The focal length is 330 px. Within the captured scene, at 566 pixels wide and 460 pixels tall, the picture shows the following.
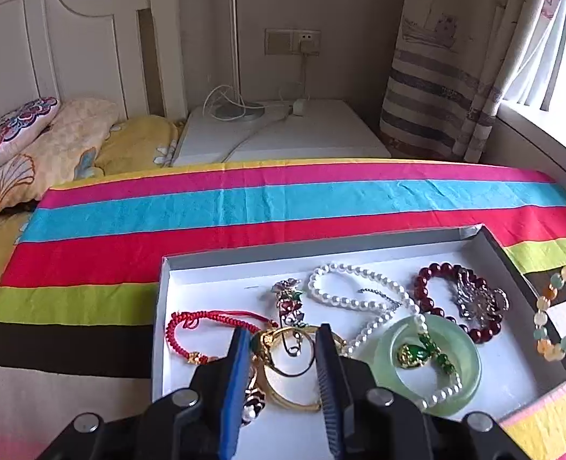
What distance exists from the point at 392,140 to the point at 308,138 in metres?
0.232

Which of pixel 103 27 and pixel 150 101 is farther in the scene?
pixel 150 101

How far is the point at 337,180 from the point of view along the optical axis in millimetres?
386

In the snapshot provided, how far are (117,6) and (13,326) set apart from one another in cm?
95.6

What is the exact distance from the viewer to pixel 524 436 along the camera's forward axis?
5.99 inches

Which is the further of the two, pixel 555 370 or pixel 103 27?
pixel 103 27

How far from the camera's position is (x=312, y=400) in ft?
0.603

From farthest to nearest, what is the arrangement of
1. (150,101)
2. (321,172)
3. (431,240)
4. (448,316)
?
(150,101) > (321,172) > (431,240) > (448,316)

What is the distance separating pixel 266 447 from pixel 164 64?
1.019 m

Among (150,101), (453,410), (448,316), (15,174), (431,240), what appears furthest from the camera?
(150,101)

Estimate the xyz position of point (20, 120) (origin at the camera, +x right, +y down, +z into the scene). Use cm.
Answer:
(-70.3, -31.2, 64.7)

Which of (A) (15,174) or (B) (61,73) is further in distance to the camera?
(B) (61,73)

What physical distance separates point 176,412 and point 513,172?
567 millimetres

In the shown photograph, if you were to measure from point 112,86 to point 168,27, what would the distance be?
10.34 inches

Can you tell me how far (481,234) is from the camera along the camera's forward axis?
27.9 cm

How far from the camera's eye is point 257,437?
6.57 inches

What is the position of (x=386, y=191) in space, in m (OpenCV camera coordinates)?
(0.120, -0.045, 0.371)

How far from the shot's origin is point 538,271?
27.5cm

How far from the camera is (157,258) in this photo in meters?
0.285

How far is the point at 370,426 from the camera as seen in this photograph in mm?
69

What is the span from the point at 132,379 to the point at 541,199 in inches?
21.87

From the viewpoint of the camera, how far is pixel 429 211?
0.347 meters

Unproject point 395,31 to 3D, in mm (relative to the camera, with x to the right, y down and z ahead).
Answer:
(376, -677, 929)
